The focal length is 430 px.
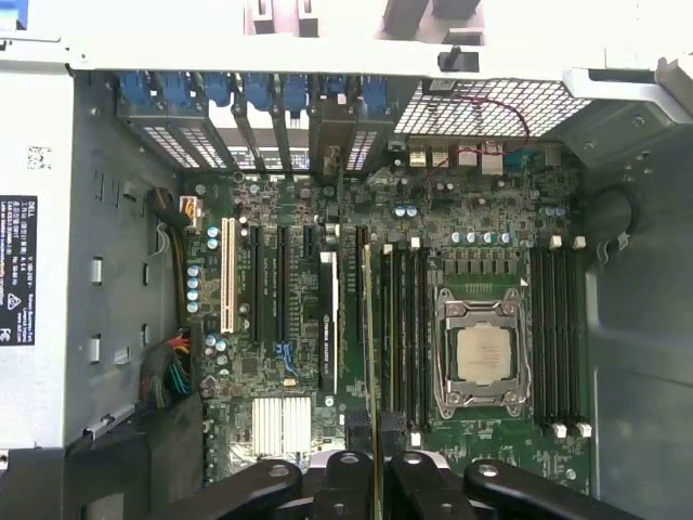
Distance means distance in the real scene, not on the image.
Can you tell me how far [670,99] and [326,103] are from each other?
0.589 ft

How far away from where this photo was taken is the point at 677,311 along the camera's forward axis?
0.265 m

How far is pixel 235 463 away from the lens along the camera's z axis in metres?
0.324

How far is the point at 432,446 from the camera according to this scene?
0.336m

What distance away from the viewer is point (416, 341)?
0.338 m

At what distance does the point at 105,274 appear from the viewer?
0.219 m

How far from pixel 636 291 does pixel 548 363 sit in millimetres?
85

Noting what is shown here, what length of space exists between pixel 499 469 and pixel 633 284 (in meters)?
0.261

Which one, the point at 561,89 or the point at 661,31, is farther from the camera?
the point at 661,31

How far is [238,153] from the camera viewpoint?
0.953 feet

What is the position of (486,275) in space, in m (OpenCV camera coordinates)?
(0.115, 0.008, 0.347)

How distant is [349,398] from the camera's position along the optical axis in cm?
33.4

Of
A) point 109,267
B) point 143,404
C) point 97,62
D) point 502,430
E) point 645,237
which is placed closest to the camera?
point 97,62

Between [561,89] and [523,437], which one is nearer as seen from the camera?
[561,89]

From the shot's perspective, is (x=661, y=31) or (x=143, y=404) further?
(x=661, y=31)

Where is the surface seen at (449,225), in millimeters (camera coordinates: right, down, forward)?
(85, -33, 347)

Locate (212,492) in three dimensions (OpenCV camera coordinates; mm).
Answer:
(-30, 52, 97)

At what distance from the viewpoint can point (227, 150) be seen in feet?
0.934

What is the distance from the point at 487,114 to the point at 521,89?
0.036 meters

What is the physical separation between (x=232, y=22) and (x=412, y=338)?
303 mm

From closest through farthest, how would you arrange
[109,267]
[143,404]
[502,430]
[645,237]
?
[109,267] → [143,404] → [645,237] → [502,430]

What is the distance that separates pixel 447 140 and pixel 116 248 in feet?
0.767

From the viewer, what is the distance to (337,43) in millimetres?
193
